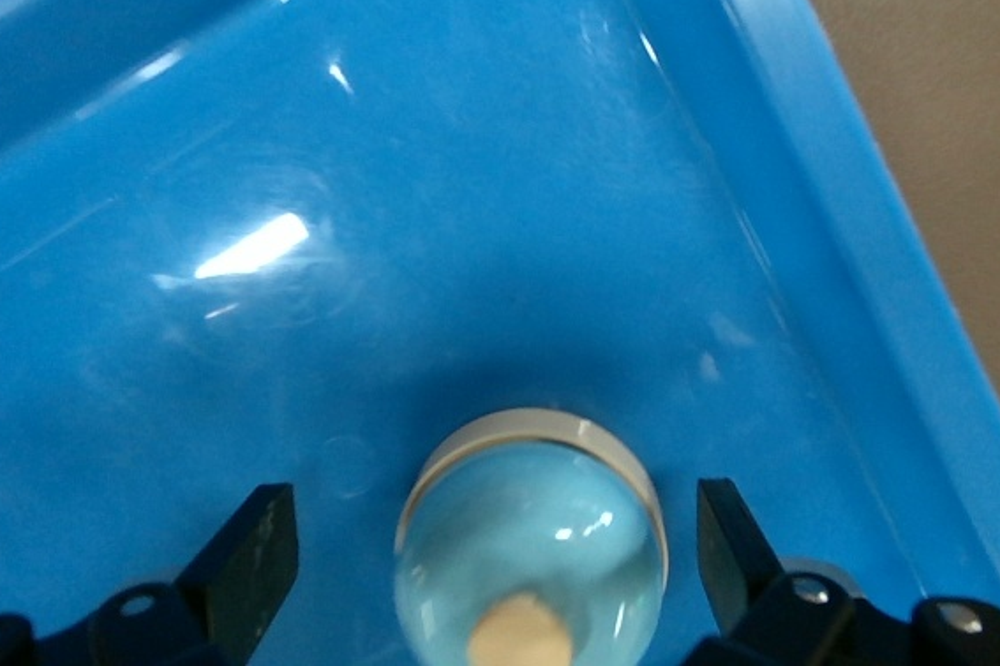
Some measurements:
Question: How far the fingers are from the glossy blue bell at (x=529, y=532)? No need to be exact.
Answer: The fingertips are 0.03m from the glossy blue bell at (x=529, y=532).

